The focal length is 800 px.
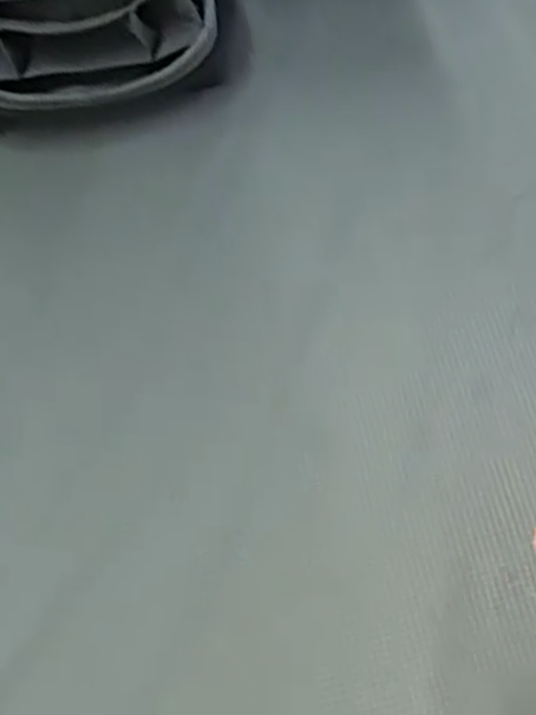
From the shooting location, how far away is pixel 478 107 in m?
0.51

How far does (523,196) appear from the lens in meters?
0.47

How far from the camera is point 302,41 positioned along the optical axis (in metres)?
0.57

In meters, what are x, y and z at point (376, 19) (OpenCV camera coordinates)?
(0.076, -0.233, 0.560)

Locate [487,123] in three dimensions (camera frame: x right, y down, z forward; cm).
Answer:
(14.0, -14.9, 50.6)

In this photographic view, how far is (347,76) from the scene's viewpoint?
54.6cm

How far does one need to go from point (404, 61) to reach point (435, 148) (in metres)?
0.08

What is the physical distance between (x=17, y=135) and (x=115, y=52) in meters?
0.08

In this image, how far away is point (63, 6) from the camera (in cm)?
54.5

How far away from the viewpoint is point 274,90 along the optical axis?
1.820ft

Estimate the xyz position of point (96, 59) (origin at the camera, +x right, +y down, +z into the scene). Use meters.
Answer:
(-0.106, -0.186, 0.525)

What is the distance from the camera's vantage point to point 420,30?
555 millimetres

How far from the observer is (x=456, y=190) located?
0.49 metres

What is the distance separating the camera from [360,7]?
56.7cm
